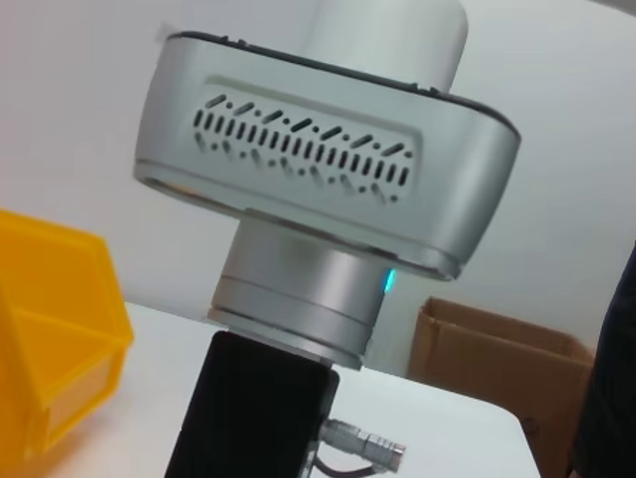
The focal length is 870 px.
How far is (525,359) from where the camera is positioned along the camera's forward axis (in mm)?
2480

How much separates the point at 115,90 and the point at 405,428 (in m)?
0.417

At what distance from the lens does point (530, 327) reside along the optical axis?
2888mm

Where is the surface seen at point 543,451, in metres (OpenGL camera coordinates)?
(0.634, -0.600, -2.531)

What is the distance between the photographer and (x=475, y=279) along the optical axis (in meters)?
2.861

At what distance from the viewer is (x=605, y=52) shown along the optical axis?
2732 millimetres

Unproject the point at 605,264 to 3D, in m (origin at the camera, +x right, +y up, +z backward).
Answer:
(0.915, -0.079, -2.870)

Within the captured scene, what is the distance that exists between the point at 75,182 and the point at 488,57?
2087 mm

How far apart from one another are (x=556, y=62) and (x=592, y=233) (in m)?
0.557

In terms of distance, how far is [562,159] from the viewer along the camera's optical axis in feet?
9.177

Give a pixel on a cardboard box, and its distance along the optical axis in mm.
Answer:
[500, 362], 2481 mm

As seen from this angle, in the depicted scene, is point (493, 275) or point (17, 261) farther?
point (493, 275)

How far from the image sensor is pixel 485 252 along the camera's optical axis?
2846 mm

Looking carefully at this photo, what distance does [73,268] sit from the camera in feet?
1.786

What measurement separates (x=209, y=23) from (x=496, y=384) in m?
1.882

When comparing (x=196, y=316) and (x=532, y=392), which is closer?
(x=196, y=316)

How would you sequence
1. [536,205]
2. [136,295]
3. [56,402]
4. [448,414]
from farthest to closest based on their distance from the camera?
[536,205]
[136,295]
[448,414]
[56,402]

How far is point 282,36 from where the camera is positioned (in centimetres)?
81.8
